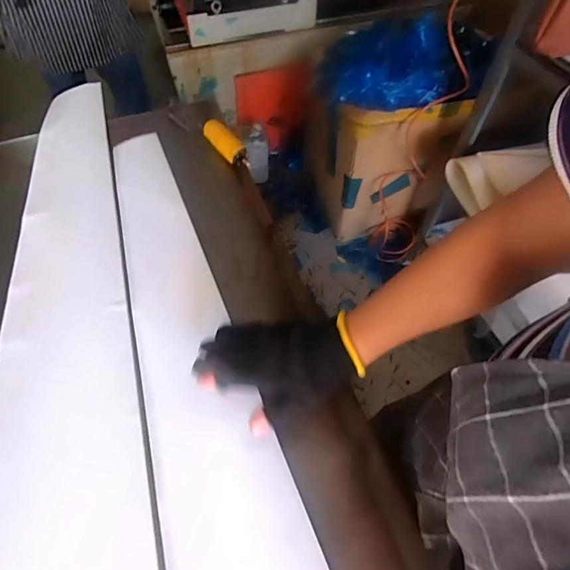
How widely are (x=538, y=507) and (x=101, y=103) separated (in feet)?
2.853

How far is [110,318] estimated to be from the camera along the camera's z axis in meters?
0.526

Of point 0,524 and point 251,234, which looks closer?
point 0,524

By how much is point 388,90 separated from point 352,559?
1.089 meters

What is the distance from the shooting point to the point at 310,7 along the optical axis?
1.210 meters

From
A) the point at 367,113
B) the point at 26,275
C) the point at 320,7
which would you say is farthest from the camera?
the point at 320,7

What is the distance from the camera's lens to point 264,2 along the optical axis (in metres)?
1.170

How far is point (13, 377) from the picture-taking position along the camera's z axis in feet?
1.607

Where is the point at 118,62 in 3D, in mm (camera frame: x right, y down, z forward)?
(-653, -872, 1482)

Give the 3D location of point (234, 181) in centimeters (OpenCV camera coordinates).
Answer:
(-8.8, -18.0, 67.6)

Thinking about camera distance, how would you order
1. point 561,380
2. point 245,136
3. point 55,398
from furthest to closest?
1. point 245,136
2. point 55,398
3. point 561,380

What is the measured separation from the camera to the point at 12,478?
437mm

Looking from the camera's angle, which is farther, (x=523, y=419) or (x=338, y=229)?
(x=338, y=229)

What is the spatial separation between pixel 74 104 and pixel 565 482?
0.900 metres

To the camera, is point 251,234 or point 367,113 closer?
point 251,234

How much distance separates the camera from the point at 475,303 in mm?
365

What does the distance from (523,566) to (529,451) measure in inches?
2.27

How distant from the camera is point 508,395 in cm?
22.2

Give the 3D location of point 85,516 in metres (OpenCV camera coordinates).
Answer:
(-0.214, 0.246, 0.427)

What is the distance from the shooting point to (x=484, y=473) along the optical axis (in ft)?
0.738

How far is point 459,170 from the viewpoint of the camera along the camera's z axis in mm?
1029

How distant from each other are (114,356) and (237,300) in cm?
17.7
